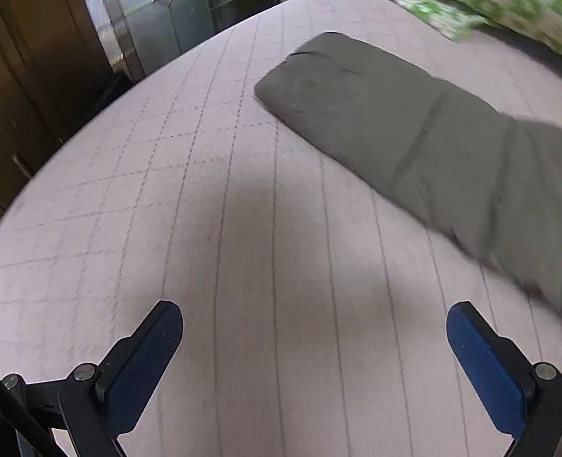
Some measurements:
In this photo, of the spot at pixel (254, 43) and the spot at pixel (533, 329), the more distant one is the spot at pixel (254, 43).
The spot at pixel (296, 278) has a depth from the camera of 19 cm.
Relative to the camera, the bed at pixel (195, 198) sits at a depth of 23 cm.
